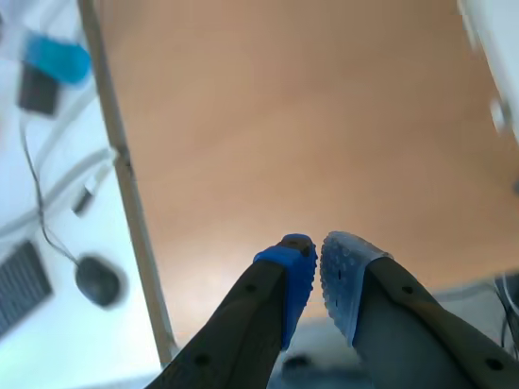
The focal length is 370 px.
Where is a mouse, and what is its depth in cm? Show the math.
Pixel: (97, 280)
Endpoints: (83, 294), (111, 267)
Size in pixels = sqrt((111 - 83)^2 + (294 - 267)^2) = 39 px
Physical size: about 6.0 cm
Distance from the camera = focal length * physical size / size in pixels = 370 * 6.0 / 39 = 56.9 cm
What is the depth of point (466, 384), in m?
0.06
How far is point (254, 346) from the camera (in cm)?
8.2
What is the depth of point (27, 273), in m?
0.67
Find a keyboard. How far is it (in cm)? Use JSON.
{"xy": [18, 285], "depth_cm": 67.7}
